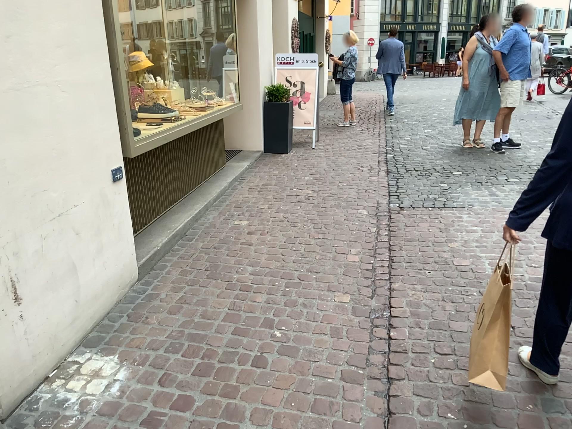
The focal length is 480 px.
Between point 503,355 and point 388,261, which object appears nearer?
point 503,355

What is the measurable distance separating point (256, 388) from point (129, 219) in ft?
4.35

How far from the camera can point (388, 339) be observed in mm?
2453

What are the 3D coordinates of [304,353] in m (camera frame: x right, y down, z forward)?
(0.11, 0.69, 2.36)

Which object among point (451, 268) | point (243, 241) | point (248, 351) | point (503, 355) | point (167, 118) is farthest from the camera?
point (167, 118)

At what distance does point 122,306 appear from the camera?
2.78 metres

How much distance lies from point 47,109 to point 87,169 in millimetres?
414

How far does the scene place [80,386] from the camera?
2.13 metres

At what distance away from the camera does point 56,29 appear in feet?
7.07

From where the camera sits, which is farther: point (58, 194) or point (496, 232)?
point (496, 232)

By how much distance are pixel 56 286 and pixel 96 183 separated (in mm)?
601

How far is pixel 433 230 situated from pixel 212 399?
7.95 ft

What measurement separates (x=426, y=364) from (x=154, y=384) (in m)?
1.26

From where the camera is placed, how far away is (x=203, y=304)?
2793 millimetres

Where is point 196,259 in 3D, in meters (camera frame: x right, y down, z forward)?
(-0.60, 0.31, 3.36)

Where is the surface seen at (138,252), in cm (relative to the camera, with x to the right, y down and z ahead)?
(-98, 26, 327)

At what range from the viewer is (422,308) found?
2.71 meters

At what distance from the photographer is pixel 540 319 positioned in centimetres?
200

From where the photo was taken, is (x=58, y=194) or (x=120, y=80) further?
(x=120, y=80)

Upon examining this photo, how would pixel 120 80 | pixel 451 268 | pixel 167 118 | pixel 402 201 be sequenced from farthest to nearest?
1. pixel 402 201
2. pixel 167 118
3. pixel 451 268
4. pixel 120 80

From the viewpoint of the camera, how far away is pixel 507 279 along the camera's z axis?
175 cm

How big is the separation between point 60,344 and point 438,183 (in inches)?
155

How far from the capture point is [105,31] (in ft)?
8.50
